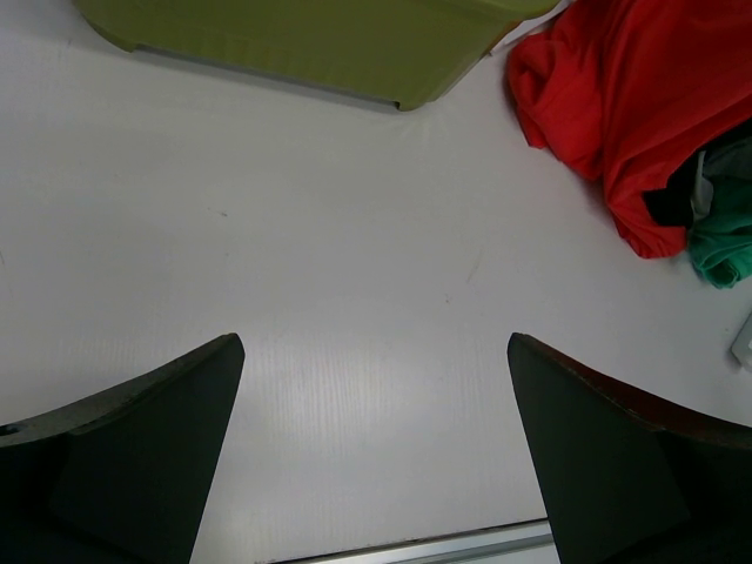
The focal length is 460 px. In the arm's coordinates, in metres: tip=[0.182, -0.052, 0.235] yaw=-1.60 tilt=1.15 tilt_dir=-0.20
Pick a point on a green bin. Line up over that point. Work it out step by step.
Green bin: pixel (403, 52)
Where the gripper would land: (270, 376)
Error right in the picture ~ 0.076 m
Error up in the picture ~ 0.247 m
Picture right, in the arm's axes = (cos(yaw), sin(yaw)) = (cos(-1.60), sin(-1.60)) = (-0.029, -1.000)
Picture up, in the arm's axes = (-sin(yaw), cos(yaw)) = (1.000, -0.029)
Move = error right * picture right + error up * picture up = 0.076 * (-0.029, -1.000) + 0.247 * (1.000, -0.029) = (0.245, -0.083) m
Target = tip + move = (0.182, -0.052) + (0.245, -0.083) = (0.427, -0.135) m
Length of the move = sqrt(0.245**2 + (-0.083)**2) = 0.259 m
Lined up before moving (within 0.02 m)? 0.259 >= 0.02, so no
